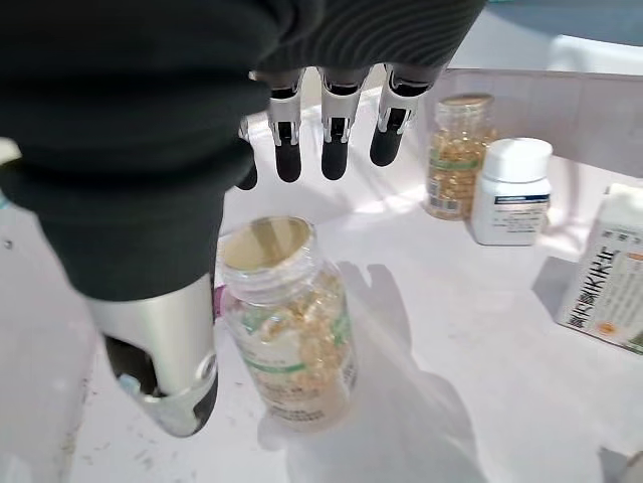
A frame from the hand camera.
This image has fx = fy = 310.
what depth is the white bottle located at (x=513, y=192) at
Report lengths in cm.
20.7 cm.

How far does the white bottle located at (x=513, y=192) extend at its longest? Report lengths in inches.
3.0 in.

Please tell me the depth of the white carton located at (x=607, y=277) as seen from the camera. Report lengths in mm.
142 mm.

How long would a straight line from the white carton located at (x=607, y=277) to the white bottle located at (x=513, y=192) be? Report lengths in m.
0.082 m.

